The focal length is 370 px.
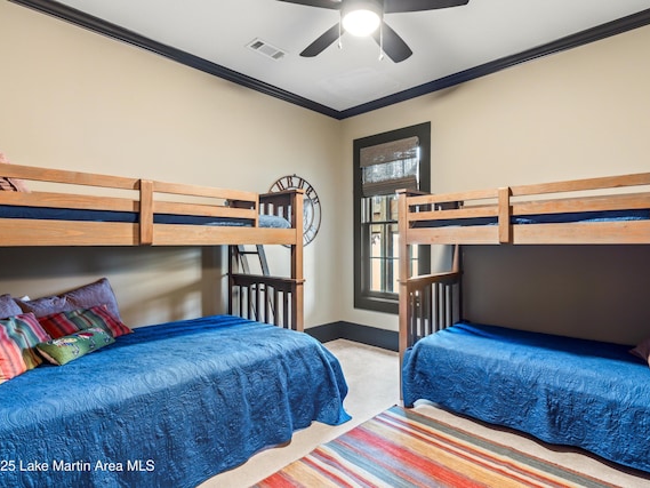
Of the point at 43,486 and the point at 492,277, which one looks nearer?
the point at 43,486

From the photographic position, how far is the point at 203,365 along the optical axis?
207cm

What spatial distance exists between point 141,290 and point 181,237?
42.3 inches

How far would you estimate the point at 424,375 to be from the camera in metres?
2.67

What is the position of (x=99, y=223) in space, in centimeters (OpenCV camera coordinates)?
(-120, -11, 204)

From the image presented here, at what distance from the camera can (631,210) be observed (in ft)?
6.51

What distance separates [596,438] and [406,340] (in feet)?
4.18

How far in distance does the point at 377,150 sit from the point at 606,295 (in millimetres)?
2622

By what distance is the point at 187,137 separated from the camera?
3332 mm

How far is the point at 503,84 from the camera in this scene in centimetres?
330

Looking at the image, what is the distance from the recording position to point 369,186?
438 centimetres

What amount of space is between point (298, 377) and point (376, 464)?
2.26ft

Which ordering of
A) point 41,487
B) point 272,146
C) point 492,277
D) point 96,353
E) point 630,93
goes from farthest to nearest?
1. point 272,146
2. point 492,277
3. point 630,93
4. point 96,353
5. point 41,487

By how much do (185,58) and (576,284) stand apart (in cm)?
379

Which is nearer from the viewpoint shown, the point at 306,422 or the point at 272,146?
the point at 306,422

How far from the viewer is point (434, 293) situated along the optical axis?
128 inches

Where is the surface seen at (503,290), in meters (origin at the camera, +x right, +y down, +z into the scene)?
(1.63, 0.43, 3.31)

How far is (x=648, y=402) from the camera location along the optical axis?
1.83 m

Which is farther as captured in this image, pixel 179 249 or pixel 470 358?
pixel 179 249

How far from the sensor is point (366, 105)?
4355mm

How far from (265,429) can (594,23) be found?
367cm

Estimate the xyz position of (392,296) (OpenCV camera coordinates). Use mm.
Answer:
(780, 605, 4230)

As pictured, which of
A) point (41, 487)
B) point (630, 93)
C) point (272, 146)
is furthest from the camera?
point (272, 146)
